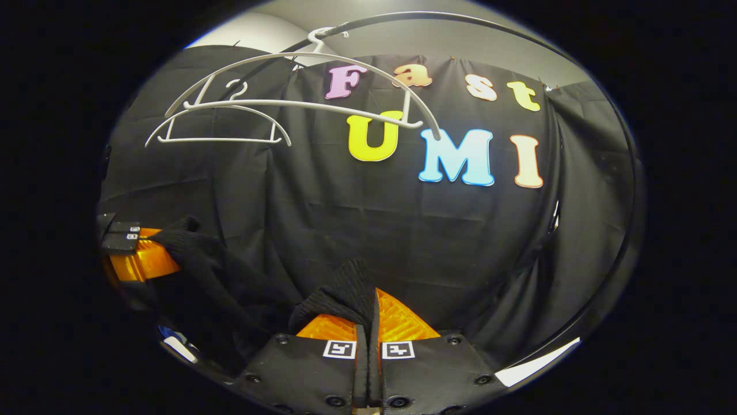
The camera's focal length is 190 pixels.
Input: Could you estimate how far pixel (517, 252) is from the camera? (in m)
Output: Approximately 0.669 meters
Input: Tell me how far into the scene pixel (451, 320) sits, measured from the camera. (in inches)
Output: Approximately 31.6 inches
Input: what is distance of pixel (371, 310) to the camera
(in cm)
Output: Approximately 10.1 centimeters
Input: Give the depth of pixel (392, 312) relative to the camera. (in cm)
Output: Approximately 10.2 centimeters
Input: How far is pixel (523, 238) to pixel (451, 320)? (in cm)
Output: Approximately 63.5 centimeters
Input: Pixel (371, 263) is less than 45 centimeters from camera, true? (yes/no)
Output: No
